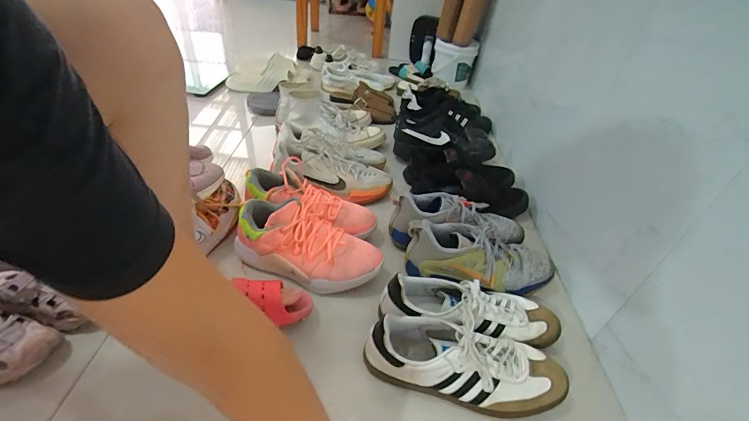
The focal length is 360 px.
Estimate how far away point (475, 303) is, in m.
0.564
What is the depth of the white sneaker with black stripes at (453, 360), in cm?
54.6
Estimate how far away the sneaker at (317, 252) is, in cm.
68.8
